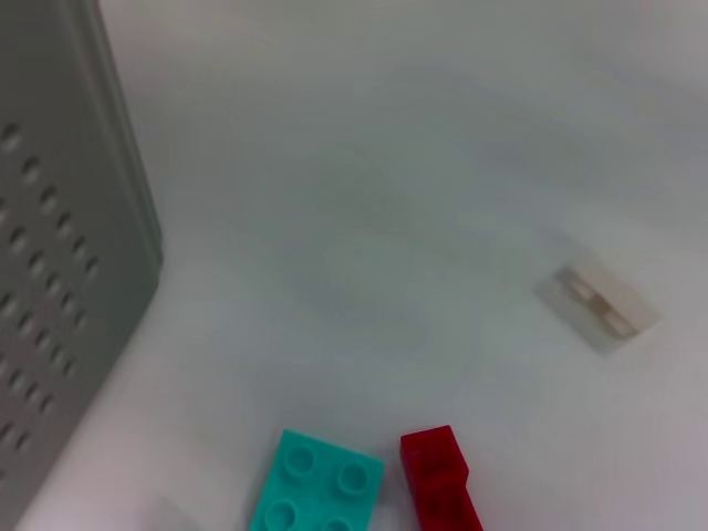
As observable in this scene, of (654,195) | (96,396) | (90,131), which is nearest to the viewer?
(90,131)

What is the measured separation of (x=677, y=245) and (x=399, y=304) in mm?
105

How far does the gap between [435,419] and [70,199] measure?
126mm

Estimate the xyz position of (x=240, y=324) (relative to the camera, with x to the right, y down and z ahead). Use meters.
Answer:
(-0.035, 0.018, 0.222)

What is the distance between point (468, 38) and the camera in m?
0.28

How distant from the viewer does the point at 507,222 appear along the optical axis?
0.804ft

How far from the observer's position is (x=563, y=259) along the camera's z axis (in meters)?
0.24

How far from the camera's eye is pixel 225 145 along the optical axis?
9.96 inches

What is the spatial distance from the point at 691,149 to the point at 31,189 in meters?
0.24

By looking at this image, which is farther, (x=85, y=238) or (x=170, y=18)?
(x=170, y=18)

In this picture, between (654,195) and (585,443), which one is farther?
(654,195)

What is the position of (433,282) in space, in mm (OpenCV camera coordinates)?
(30, 5, 233)

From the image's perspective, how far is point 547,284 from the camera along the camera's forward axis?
0.770 ft

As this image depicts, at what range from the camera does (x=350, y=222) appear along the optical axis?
24.1 centimetres

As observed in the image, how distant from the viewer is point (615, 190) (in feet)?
0.83

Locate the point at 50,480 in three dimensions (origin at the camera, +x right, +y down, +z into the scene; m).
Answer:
(-0.086, 0.061, 0.197)

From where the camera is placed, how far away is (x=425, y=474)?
0.641ft

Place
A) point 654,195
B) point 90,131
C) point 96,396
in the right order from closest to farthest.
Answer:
1. point 90,131
2. point 96,396
3. point 654,195

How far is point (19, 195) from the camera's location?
0.414ft

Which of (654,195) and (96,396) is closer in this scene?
(96,396)

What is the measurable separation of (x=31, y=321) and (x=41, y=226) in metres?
0.02

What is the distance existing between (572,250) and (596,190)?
0.03 m

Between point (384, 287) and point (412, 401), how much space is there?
0.132 ft
